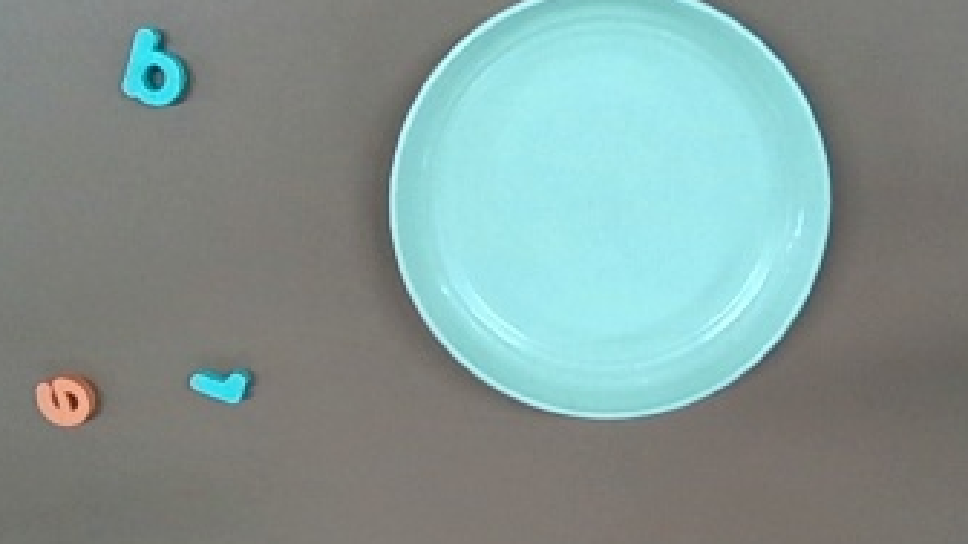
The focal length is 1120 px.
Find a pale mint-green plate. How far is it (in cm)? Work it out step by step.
Position in the image: (609, 202)
Endpoints: (390, 201), (828, 201)
Span in pixels = 828 - 390 = 438 px
Real span ≈ 19.8 cm
Depth = focal length * real span / span in pixels = 1120 * 19.8 / 438 = 50.6 cm
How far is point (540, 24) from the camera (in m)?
0.489
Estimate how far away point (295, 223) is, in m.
0.528
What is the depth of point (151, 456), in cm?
56.4
